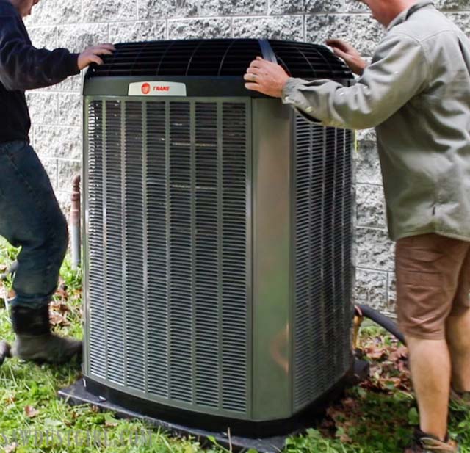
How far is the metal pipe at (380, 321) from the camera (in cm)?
426.2
